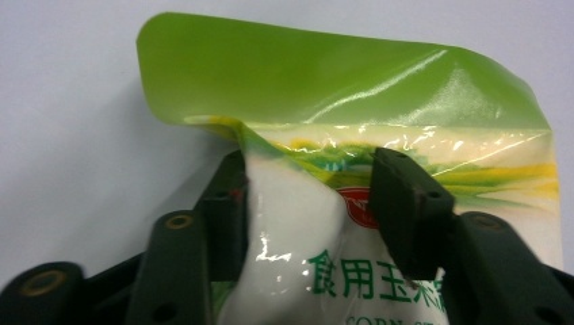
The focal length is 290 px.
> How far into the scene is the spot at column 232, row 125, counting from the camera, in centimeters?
Maybe 8.0 cm.
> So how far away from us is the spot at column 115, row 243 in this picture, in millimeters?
The spot at column 115, row 243 sits about 104 mm away.
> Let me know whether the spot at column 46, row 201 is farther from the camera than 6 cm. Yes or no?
Yes.
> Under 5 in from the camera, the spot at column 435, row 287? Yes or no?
Yes.
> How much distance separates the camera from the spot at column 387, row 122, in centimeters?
9.4 cm from the camera.
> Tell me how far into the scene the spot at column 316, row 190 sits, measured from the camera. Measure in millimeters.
77 mm.
